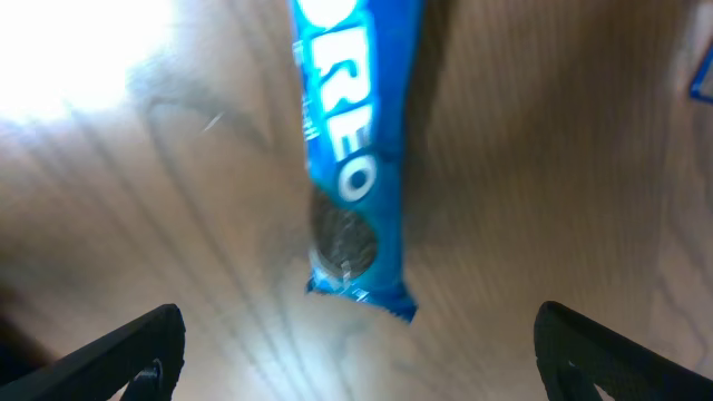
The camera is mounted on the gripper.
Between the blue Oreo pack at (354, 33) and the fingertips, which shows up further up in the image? the blue Oreo pack at (354, 33)
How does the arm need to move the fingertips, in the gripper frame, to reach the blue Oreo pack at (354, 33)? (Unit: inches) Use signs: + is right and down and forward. [0.0, -2.8, 1.6]
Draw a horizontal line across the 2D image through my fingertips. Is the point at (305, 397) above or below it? below
